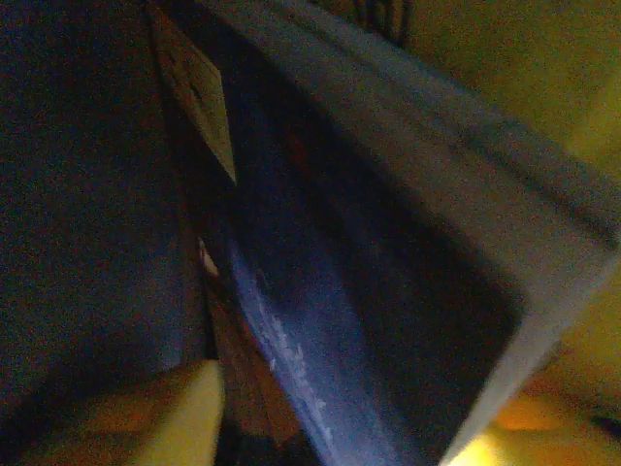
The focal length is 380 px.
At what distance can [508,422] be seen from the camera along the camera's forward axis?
0.07 meters

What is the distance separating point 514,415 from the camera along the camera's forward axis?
69 millimetres

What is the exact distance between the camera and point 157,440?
0.190ft

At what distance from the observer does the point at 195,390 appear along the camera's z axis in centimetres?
7.4

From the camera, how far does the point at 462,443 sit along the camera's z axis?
0.06 metres

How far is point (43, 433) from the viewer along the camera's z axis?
61 mm

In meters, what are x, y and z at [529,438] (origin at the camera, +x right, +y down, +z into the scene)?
(0.034, 0.031, 0.058)

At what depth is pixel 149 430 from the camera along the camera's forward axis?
0.06 metres

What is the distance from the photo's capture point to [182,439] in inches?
2.55

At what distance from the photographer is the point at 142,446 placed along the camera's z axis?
5.6cm
